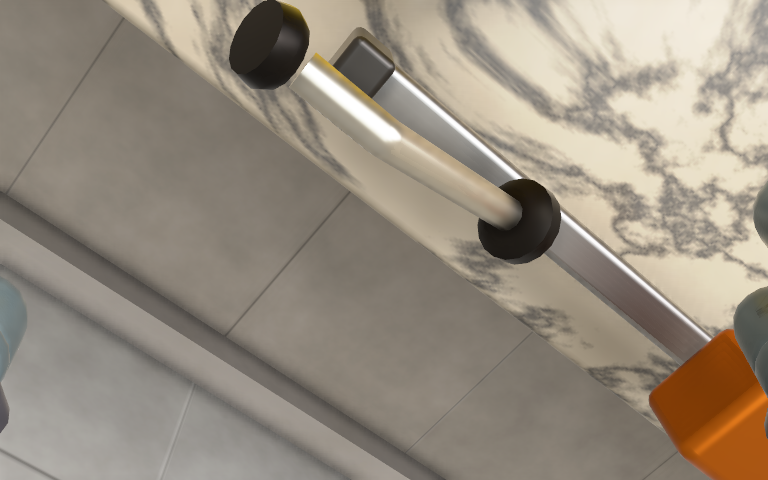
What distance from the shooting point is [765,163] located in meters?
0.428

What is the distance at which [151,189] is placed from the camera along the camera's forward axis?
132.0 centimetres

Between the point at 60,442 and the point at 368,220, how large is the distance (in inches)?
25.77

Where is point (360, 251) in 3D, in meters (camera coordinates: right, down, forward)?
(-0.047, 0.023, 1.389)

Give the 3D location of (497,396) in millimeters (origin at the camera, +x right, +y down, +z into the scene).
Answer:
(253, 349, 1545)

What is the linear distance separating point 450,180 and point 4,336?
186mm

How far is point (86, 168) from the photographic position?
4.261 ft

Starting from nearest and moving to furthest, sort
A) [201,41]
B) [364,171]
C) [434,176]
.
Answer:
[434,176] < [201,41] < [364,171]

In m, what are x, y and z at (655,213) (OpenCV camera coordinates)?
(0.172, -0.017, 0.439)

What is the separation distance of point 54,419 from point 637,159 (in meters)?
1.017

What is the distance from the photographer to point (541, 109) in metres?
0.409

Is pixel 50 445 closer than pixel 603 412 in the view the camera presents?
Yes

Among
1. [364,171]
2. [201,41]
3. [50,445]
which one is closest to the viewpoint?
[201,41]

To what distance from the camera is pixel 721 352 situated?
0.338m

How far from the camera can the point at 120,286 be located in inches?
52.77

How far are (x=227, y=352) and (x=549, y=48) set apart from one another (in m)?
1.155

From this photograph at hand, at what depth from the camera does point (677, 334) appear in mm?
410

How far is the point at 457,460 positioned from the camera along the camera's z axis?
161.4cm

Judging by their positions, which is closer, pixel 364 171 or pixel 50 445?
pixel 364 171

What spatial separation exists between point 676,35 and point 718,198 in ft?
0.357

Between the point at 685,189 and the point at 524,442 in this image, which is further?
the point at 524,442

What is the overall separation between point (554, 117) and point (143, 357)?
45.15 inches

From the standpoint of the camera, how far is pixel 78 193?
4.324 feet
